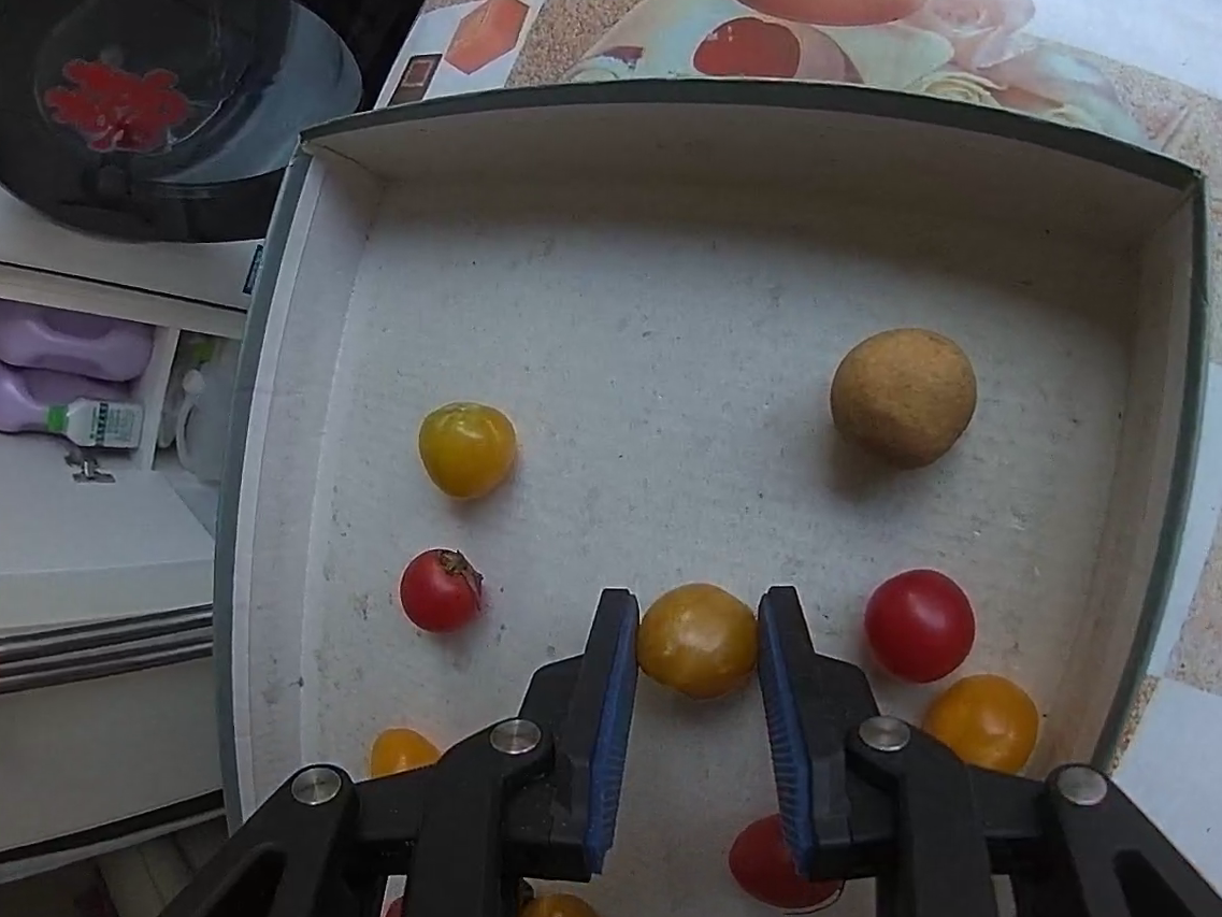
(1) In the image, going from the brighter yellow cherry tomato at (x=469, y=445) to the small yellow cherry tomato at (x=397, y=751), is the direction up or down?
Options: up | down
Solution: down
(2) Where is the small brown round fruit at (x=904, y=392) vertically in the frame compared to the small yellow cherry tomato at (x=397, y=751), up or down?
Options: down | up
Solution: up
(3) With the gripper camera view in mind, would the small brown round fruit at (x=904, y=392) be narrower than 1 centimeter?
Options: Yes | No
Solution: No
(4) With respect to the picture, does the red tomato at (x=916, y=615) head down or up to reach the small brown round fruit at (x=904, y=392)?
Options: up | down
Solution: up
